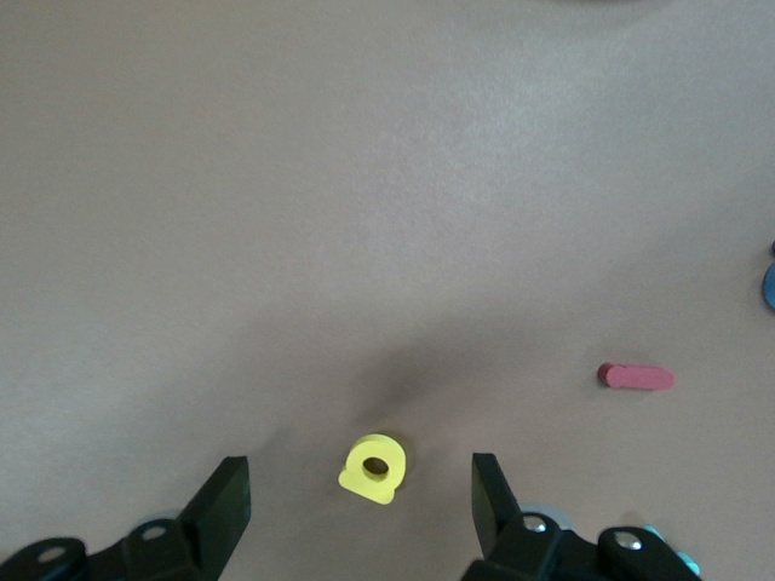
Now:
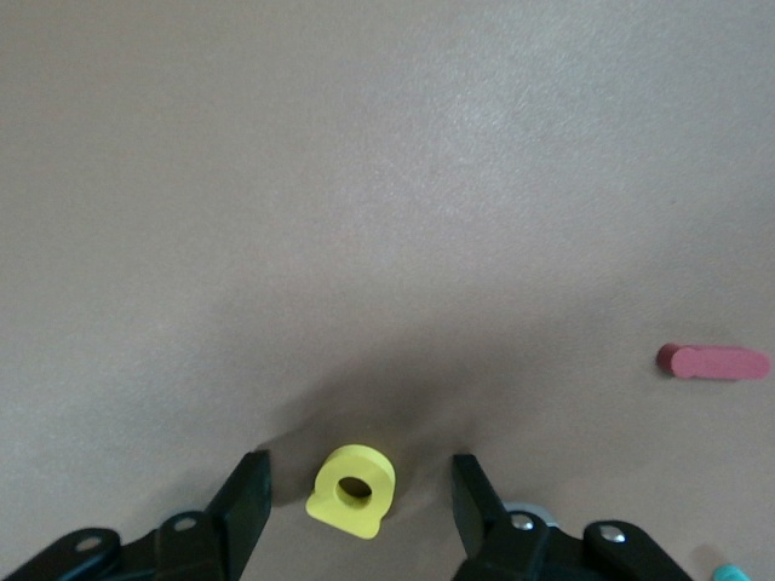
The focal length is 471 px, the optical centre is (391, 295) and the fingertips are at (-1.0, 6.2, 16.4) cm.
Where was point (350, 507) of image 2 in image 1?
[372, 480]
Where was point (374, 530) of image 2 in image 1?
[389, 498]
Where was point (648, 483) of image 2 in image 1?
[592, 466]
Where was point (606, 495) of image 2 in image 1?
[561, 474]
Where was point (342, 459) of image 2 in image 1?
[367, 444]
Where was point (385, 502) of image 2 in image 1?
[398, 477]
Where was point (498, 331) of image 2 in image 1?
[484, 351]
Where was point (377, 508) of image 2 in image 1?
[392, 482]
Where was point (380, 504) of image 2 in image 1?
[395, 478]
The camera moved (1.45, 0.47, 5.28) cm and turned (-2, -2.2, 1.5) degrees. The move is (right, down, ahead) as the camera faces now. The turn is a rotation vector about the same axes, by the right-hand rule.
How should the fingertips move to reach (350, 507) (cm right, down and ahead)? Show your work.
In image 1: (372, 480)
Lens distortion: small
Corrected for the turn = (372, 480) rotated by (2, 2.2, -1.5) degrees = (395, 461)
Shift in y = 461 - 507 = -46 px
Pixels from centre = 461 - 295 = 166 px
Depth = (focal length * move down - pixels from centre * move ahead) / shift = (471 * 0.47 - 166 * 5.28) / (-46) = (221.37 - 876.48) / (-46) = -655.11 / (-46) = 14.2 cm
Right of the camera = (x - centre x) * depth / focal length = (350 - 391) * 14.2 / 471 = -1.2 cm
Down from the camera = (y - centre y) * depth / focal length = (507 - 295) * 14.2 / 471 = 6.4 cm
From the fingertips = (right, down, depth) - fingertips = (-1.2, 6.4, 14.2) - (-1.0, 6.2, 16.4) = (-0.2, 0.2, -2.2) cm
Between the fingers? yes
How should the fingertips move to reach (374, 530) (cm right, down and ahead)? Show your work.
In image 1: (389, 498)
Lens distortion: small
Corrected for the turn = (389, 498) rotated by (2, 2.2, -1.5) degrees = (412, 479)
Shift in y = 479 - 530 = -51 px
Pixels from centre = 479 - 295 = 184 px
Depth = (focal length * move down - pixels from centre * move ahead) / shift = (471 * 0.47 - 184 * 5.28) / (-51) = (221.37 - 971.52) / (-51) = -750.15 / (-51) = 14.7 cm
Right of the camera = (x - centre x) * depth / focal length = (374 - 391) * 14.7 / 471 = -0.5 cm
Down from the camera = (y - centre y) * depth / focal length = (530 - 295) * 14.7 / 471 = 7.3 cm
From the fingertips = (right, down, depth) - fingertips = (-0.5, 7.3, 14.7) - (-1.0, 6.2, 16.4) = (0.5, 1.1, -1.7) cm
Between the fingers? maybe
